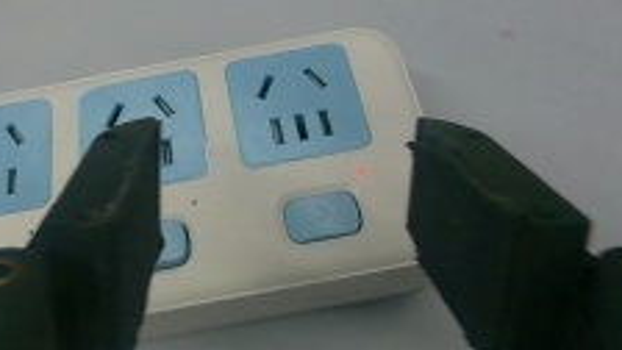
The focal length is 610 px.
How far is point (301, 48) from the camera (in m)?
0.171
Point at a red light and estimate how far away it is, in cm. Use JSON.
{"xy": [365, 173], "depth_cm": 14.9}
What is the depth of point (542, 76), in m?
0.192
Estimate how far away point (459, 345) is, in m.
0.155
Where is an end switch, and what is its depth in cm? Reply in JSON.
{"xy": [317, 215], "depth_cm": 14.5}
